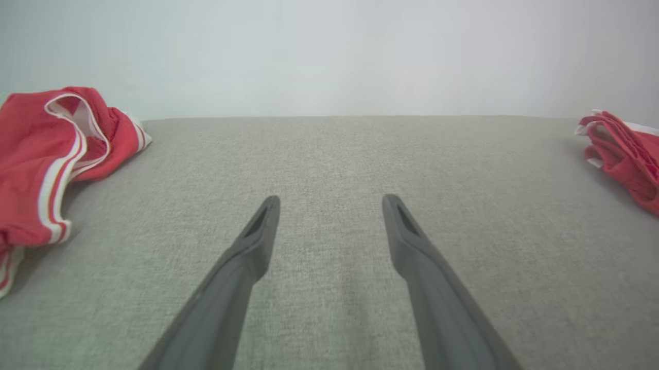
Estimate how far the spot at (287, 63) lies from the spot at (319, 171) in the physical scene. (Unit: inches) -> The distance is about 13.6 inches.
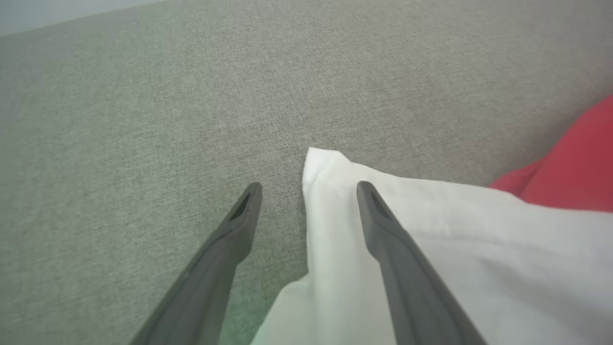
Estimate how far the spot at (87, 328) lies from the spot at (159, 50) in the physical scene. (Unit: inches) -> The distance is about 6.9 inches.
